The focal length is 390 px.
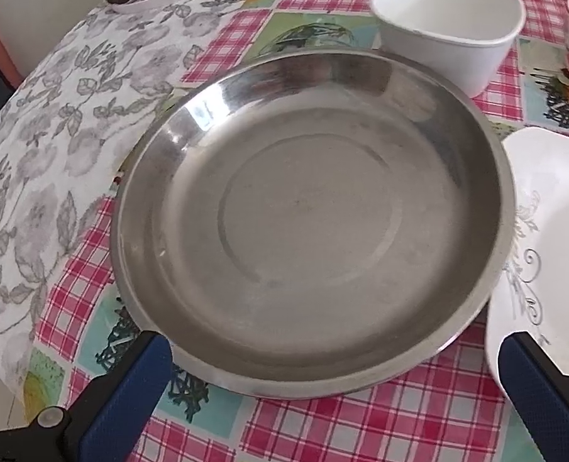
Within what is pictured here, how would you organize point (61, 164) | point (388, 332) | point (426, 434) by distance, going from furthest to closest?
point (61, 164)
point (388, 332)
point (426, 434)

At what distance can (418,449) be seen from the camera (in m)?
0.154

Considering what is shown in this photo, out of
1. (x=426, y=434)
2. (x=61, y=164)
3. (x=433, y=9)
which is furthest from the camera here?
(x=61, y=164)

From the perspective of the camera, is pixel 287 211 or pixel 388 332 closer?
pixel 388 332

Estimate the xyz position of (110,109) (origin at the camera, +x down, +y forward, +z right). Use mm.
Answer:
(-117, 341, -175)

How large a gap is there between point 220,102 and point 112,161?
0.109 meters

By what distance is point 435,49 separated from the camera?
0.213 m

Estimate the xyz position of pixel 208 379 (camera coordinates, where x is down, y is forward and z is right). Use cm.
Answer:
(6.8, 16.6, -3.6)

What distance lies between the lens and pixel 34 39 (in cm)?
97.3

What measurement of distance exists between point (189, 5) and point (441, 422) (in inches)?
19.85

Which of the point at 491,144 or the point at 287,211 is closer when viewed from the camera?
the point at 491,144

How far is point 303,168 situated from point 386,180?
2.16 inches

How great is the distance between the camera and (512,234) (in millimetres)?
161

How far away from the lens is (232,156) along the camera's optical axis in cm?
26.8

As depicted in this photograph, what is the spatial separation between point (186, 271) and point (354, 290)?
4.00 inches

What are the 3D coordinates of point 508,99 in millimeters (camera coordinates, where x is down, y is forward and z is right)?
(-101, 245, 167)

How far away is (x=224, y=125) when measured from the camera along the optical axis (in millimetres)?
276

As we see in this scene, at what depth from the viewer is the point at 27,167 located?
337 millimetres

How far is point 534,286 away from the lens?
17.2 cm

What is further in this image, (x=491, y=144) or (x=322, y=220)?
(x=322, y=220)

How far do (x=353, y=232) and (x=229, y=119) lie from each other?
13.0cm

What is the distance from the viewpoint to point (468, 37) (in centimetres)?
27.6

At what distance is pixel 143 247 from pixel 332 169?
129mm
